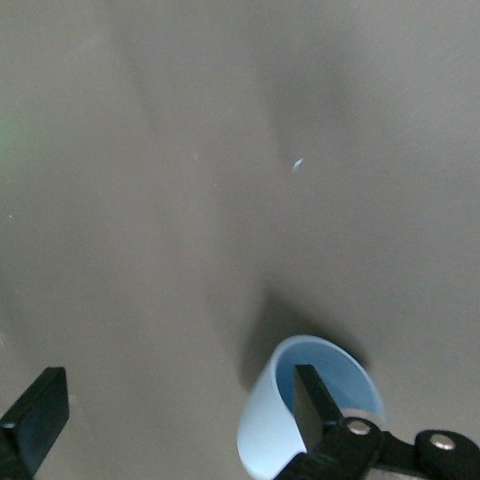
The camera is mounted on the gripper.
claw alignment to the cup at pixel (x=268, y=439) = 4.7cm right, 5.8cm down
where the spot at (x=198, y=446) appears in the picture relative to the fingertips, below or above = below
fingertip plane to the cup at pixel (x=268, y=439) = 5.8cm
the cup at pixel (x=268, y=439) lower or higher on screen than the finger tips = lower
